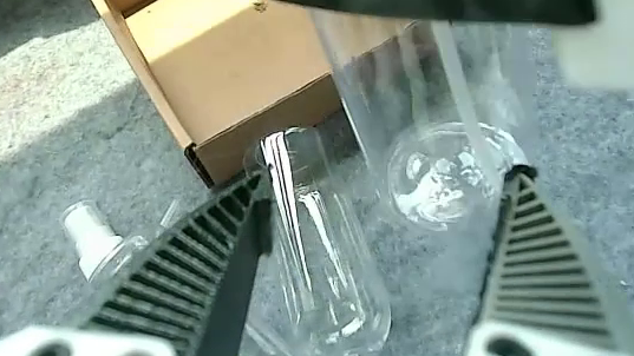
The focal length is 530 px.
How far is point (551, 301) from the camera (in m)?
0.083
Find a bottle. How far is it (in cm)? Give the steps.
Position in the image: (332, 287)
Edges: (279, 268), (367, 249)
Span in pixels = √((367 - 279)² + (268 - 249)²) = 90 px
Physical span ≈ 4.0 cm
Distance from the camera = focal length · physical span / span in pixels = 530 · 4.0 / 90 = 23.6 cm
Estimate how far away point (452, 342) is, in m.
0.213
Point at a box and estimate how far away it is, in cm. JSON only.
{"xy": [230, 65], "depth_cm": 30.5}
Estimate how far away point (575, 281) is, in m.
0.087
